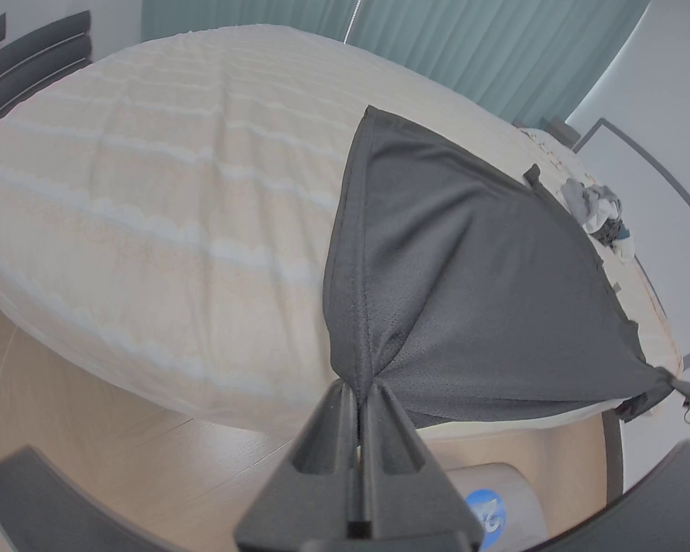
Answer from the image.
the spot at pixel (477, 290) depth beyond the spot at pixel (166, 316): 79 mm
distance from camera to the spot at pixel (314, 142): 237 mm
the spot at pixel (333, 161) depth estimate: 228 mm
measured distance the spot at pixel (435, 157) to the spot at pixel (314, 142): 177 mm
the spot at pixel (425, 85)/the spot at pixel (435, 157) closer to camera: The spot at pixel (435, 157)
